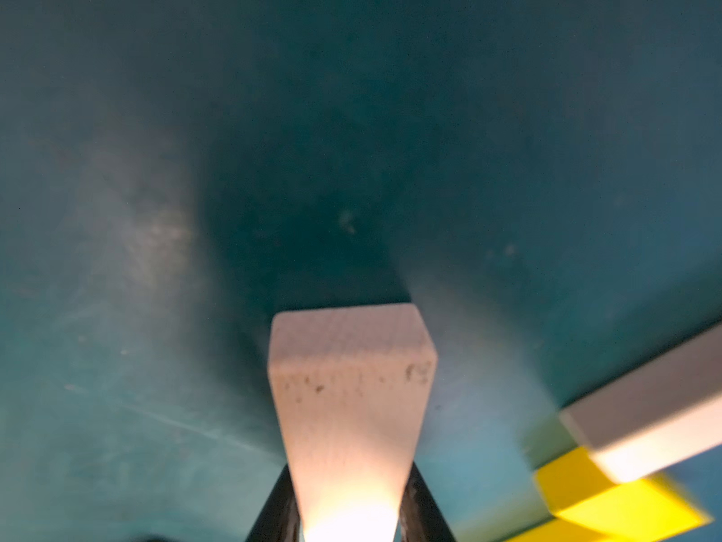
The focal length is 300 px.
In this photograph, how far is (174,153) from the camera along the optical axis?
0.041 metres

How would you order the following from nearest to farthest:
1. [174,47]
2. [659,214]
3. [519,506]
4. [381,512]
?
[174,47] → [659,214] → [381,512] → [519,506]

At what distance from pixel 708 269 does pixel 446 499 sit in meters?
0.118

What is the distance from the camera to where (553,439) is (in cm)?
10.9

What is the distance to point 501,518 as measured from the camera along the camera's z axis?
0.156 meters

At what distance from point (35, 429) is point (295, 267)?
0.077 m

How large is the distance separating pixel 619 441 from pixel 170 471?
12.6cm

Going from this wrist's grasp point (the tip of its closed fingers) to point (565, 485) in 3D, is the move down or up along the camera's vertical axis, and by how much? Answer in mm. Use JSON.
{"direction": "down", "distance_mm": 23}

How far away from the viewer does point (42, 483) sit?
3.27 inches

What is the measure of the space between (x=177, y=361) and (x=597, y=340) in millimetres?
101

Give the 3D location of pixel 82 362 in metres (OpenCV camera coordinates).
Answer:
(-0.057, 0.018, 0.060)

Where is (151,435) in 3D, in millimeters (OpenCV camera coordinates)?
(-55, 40, 77)

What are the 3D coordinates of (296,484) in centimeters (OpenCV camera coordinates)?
(-1.5, 4.8, 7.1)

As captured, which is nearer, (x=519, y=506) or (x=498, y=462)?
(x=498, y=462)

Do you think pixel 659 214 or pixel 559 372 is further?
pixel 559 372

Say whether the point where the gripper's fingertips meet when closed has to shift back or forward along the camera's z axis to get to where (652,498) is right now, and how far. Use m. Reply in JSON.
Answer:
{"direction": "forward", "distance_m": 0.028}

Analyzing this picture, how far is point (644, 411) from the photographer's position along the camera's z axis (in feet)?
0.262

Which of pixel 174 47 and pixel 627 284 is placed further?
pixel 627 284

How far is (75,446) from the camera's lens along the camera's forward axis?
7.5cm

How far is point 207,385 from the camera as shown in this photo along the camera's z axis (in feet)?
0.226

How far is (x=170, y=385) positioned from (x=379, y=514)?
0.063m

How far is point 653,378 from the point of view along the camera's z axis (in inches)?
3.20

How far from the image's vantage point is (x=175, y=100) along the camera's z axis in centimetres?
3.8

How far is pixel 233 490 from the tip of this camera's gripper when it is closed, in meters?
0.045

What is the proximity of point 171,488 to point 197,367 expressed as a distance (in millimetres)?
60

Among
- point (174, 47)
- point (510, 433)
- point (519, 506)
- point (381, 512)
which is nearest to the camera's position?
point (174, 47)

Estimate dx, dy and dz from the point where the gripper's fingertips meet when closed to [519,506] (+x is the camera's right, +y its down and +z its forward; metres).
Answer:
(0.080, 0.055, 0.053)
